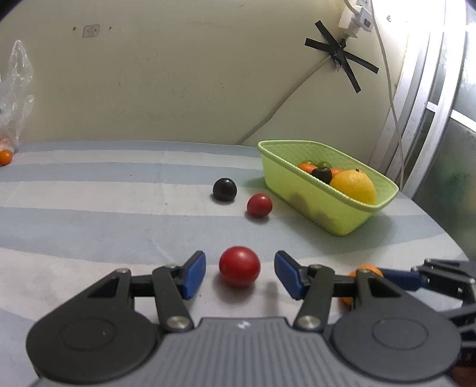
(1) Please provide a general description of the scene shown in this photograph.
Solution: A pale wooden table stands in a room with a beige wall and a bright, slatted area at the right. Several small, round, fruit-like items in red, black and orange are on the table, near a green container holding more of them. Part of a dark mechanical device is visible in the foreground.
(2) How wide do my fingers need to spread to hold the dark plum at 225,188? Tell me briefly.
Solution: 2.8 cm, roughly.
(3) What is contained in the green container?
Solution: Several pieces of fruit
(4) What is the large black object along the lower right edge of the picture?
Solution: A robotic gripper
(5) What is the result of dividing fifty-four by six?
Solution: Fifty-four divided by six equals nine.
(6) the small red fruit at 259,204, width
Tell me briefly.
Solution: Looks like 2.7 cm.
